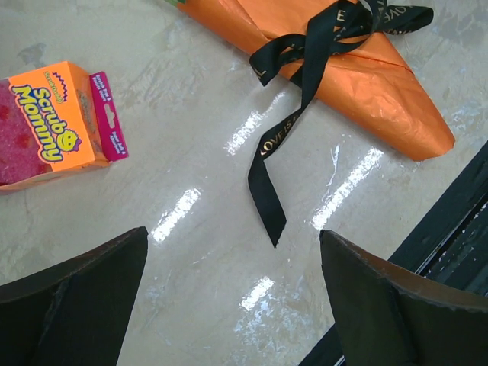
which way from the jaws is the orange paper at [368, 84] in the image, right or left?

Right.

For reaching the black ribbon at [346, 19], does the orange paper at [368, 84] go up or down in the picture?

Up.

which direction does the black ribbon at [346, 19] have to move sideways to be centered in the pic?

Left.

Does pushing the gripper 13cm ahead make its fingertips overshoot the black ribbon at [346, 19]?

No.

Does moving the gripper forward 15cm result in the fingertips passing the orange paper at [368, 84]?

No.

